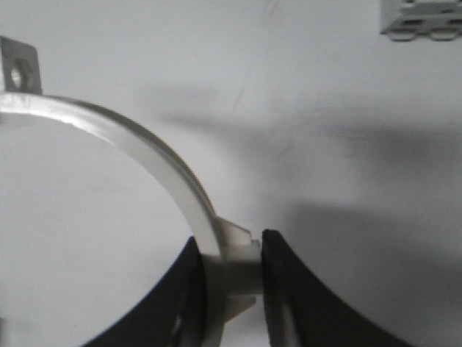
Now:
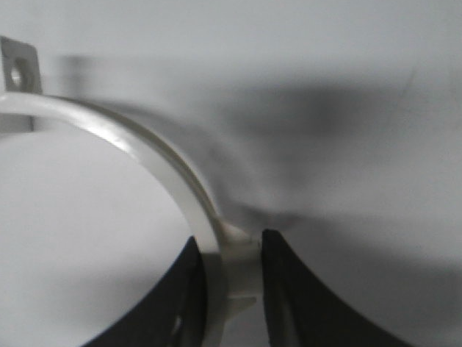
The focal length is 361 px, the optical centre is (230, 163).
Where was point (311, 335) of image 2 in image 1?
on the gripper
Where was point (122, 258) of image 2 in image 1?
[37, 216]
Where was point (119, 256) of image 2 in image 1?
[36, 215]
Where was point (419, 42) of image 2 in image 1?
[243, 69]
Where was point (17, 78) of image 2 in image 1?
moved
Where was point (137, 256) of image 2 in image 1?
[47, 216]
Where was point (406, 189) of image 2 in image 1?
[234, 177]
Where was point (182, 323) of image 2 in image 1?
on the gripper
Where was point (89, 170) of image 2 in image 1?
[20, 154]
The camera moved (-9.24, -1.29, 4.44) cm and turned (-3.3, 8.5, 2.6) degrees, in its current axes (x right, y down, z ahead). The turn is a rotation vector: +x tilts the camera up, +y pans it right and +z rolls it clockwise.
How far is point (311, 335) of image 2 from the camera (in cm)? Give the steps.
Match in image 1: it moves with the camera, so can't triangulate
Estimated depth ≈ 6.2 cm
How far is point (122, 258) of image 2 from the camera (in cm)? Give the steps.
Match in image 1: (37, 216)
Lens distortion: small
Without the rotation = (37, 216) rotated by (3.3, -8.5, -2.6) degrees = (-34, 210)
Disparity in x = -34 - 122 = -156 px
Pixels from centre = -34 - 230 = -264 px
Depth = (focal length × move right - pixels from centre × move ahead) / disparity = (361 × (-9.24) - (-264) × 4.44) / (-156) = (-3335.64 - (-1172.16)) / (-156) = -2163.48 / (-156) = 13.9 cm
